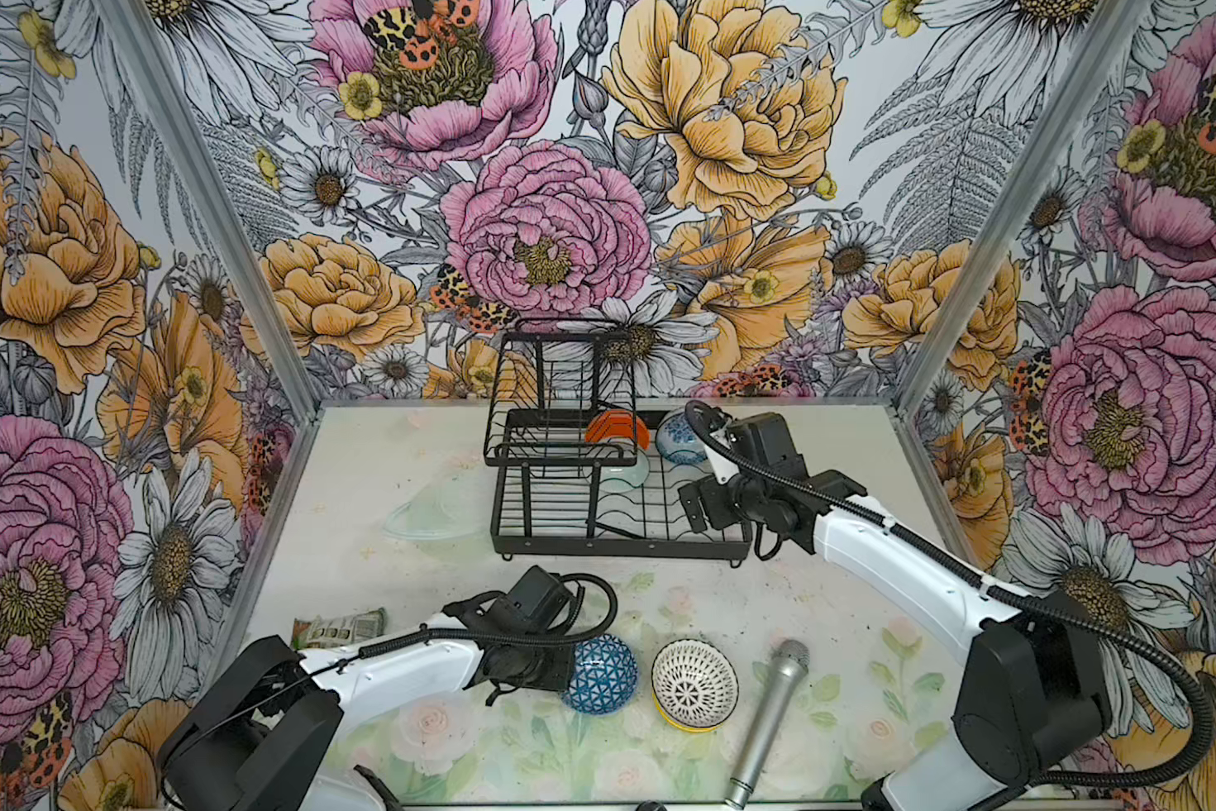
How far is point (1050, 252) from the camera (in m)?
0.903
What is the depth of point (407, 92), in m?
0.850
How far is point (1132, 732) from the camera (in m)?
0.777
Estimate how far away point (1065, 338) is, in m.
0.880
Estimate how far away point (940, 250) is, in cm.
103.3
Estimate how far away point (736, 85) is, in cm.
85.1
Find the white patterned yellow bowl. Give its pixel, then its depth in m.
(695, 683), 0.851 m
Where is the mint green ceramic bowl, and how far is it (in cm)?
(618, 479), 108.7 cm
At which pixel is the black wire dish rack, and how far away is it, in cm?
(584, 463), 82.5 cm
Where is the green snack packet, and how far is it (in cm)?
(319, 632), 89.8 cm
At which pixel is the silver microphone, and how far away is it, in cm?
(791, 658), 86.5 cm
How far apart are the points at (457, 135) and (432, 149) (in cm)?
4.2
